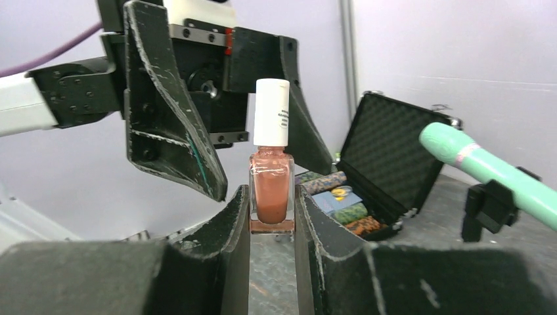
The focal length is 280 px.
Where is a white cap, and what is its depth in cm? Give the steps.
Pixel: (271, 88)
Endpoints: (270, 145), (272, 78)
Size in pixels = sqrt((272 - 270)^2 + (145 - 78)^2) = 67 px
Physical size ≈ 3.1 cm
Distance = focal length * physical size / size in pixels = 280 * 3.1 / 67 = 13.0 cm
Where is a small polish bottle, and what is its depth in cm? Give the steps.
Pixel: (271, 163)
Endpoints: (271, 79), (271, 233)
Size in pixels = 233 - 79 = 154 px
Physical size ≈ 6.9 cm
Distance = focal length * physical size / size in pixels = 280 * 6.9 / 154 = 12.5 cm
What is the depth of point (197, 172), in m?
0.159
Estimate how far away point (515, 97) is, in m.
0.564
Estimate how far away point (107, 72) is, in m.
0.257
